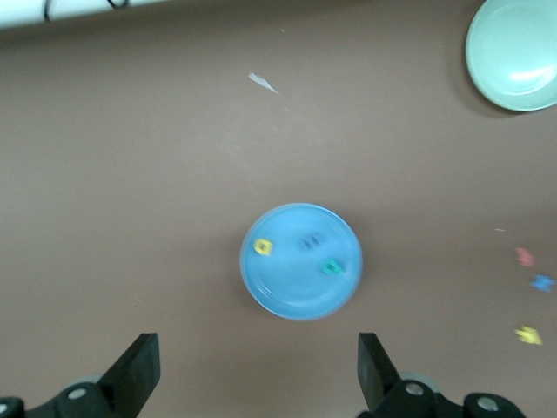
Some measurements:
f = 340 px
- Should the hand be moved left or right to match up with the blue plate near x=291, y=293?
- Right.
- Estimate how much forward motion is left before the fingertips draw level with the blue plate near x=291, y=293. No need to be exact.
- 16 in.
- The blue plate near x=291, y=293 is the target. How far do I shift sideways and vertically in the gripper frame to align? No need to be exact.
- Right by 1 in and down by 4 in.
